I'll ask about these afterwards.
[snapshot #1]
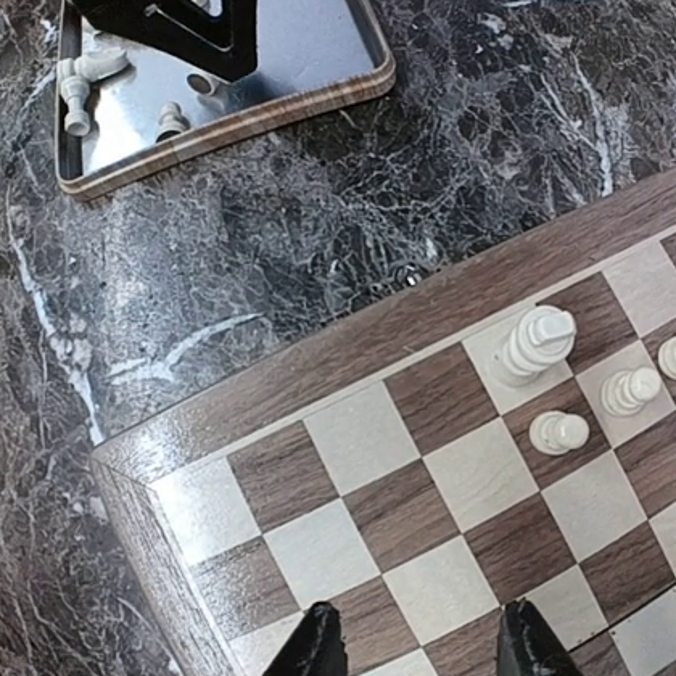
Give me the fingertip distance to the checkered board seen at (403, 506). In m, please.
Approximately 0.087m.

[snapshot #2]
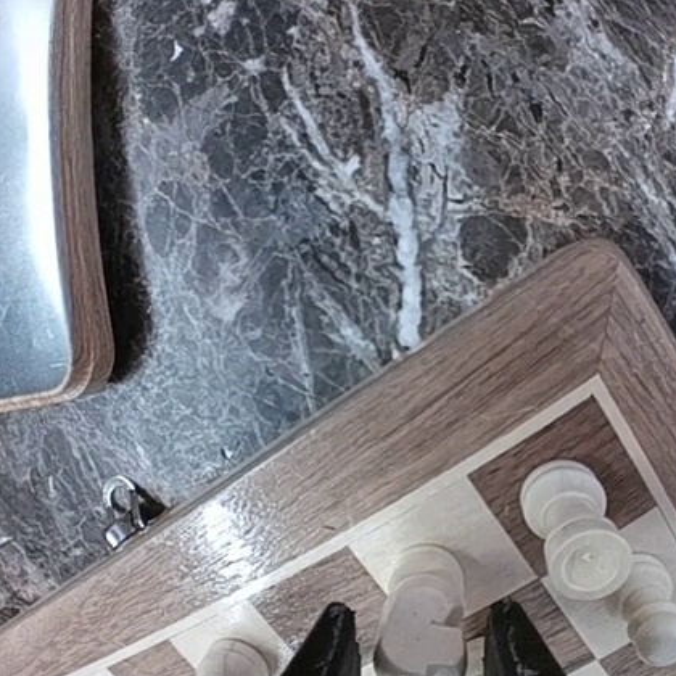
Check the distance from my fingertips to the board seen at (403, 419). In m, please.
Approximately 0.041m.

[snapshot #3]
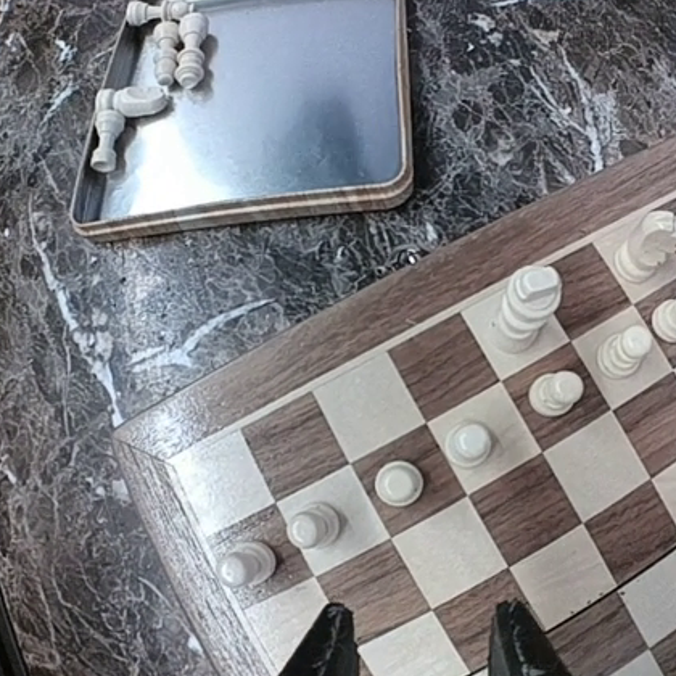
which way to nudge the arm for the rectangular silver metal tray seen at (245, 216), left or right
Left.

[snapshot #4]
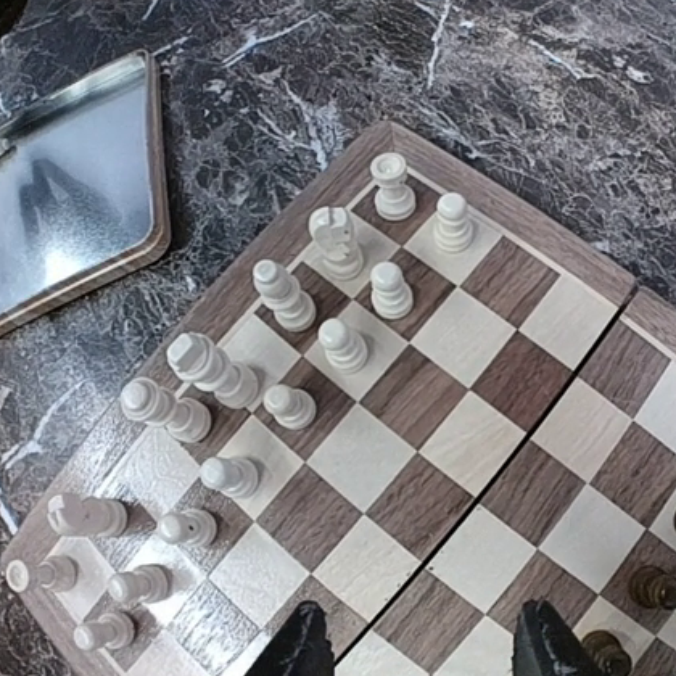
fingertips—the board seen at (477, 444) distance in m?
Approximately 0.112m.

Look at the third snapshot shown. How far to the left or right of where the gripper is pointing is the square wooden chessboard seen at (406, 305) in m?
0.006m to the left.

